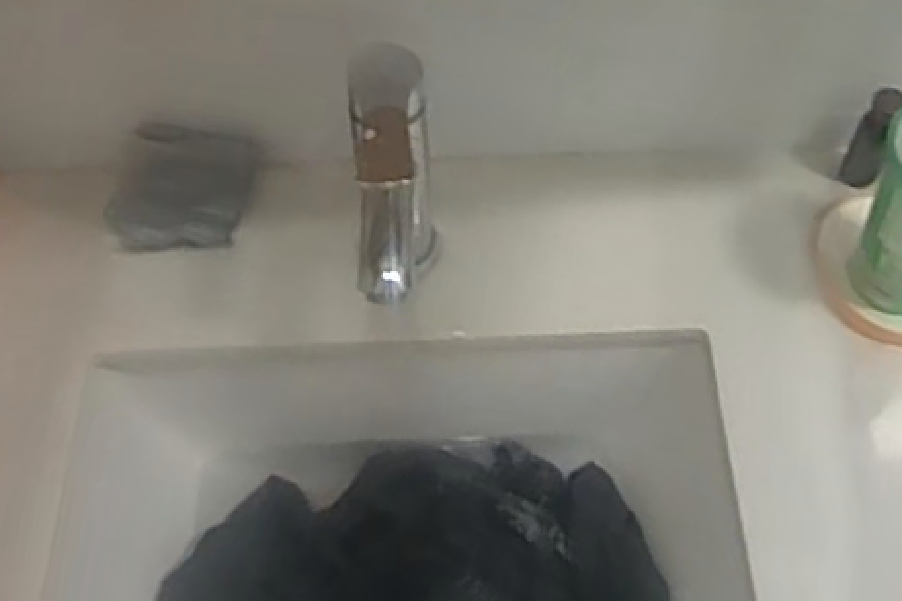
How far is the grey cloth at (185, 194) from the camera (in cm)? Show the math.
Edge pixels: (113, 186), (256, 186)
Physical size ≈ 9.7 cm
Size in the image = 256 − 113 = 143 px
Focal length ≈ 1120 px
Distance from the camera = focal length × physical size / size in the image = 1120 × 9.7 / 143 = 76.0 cm
